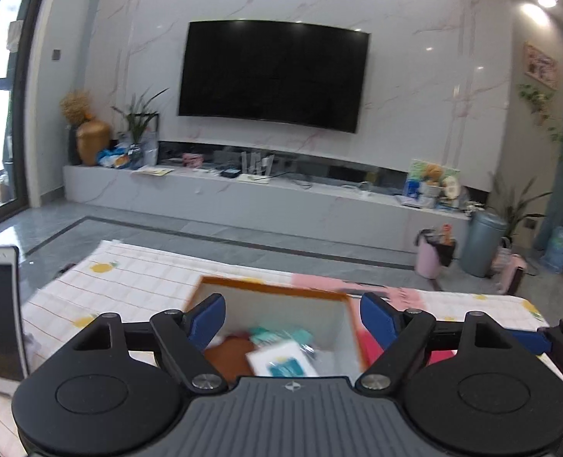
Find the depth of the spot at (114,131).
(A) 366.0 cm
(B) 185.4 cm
B
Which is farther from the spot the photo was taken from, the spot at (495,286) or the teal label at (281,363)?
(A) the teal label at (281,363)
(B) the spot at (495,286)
B
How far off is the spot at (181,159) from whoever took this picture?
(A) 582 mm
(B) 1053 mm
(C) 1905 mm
C
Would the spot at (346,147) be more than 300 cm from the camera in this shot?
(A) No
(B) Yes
A
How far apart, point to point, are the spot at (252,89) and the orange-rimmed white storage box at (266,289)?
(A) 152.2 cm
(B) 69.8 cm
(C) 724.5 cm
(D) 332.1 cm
A
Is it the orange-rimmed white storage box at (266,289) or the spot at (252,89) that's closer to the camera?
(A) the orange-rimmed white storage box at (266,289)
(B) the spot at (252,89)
A
